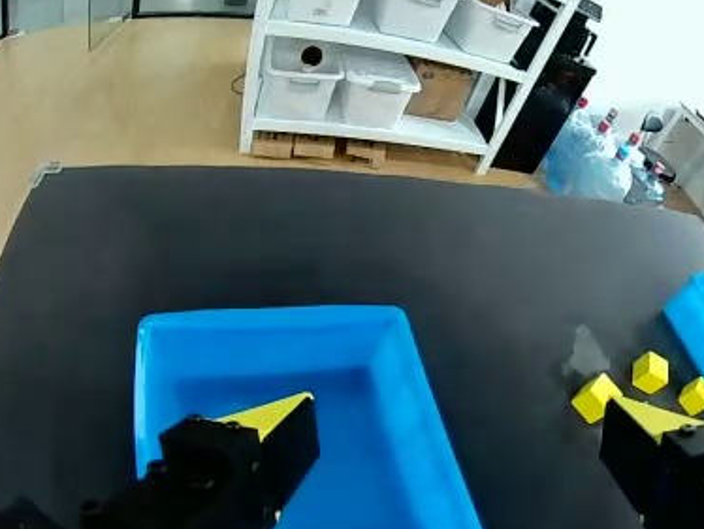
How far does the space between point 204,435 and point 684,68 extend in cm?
317.3

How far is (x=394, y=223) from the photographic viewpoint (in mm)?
408

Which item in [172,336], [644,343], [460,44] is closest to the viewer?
[172,336]

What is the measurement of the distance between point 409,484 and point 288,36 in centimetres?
135.1

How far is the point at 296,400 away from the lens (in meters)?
0.111

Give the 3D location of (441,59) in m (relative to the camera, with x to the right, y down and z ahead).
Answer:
(0.295, -0.765, 1.309)

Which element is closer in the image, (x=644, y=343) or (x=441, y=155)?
(x=644, y=343)

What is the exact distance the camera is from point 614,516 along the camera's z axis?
9.12 inches

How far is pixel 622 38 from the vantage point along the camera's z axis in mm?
1708

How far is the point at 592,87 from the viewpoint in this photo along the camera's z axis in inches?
78.50

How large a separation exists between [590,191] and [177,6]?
2.995 meters

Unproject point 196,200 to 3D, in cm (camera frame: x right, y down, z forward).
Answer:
(-15.7, -6.0, 36.9)

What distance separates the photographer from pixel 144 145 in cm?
148.2

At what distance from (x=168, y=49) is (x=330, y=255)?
242.0 cm

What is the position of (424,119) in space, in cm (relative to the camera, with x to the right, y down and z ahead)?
(30.7, -65.9, 169.8)

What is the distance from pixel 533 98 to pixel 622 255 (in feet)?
4.537

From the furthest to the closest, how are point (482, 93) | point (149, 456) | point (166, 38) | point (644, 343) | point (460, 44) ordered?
point (166, 38) > point (482, 93) > point (460, 44) > point (644, 343) > point (149, 456)

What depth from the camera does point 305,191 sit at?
0.410m

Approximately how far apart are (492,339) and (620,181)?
1.548 meters

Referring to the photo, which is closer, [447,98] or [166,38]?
[447,98]

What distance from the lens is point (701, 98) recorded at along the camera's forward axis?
1.943m

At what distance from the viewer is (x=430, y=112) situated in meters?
1.682

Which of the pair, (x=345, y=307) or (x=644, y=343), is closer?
(x=345, y=307)
